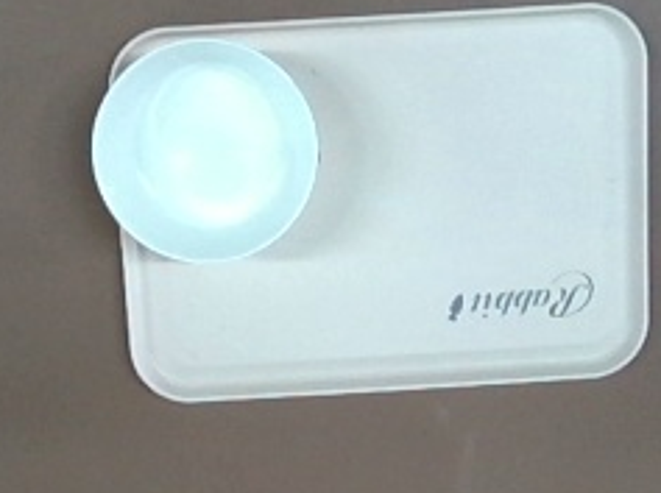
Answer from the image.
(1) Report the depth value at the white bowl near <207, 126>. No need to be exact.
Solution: 61cm
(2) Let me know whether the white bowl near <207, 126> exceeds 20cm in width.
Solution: no
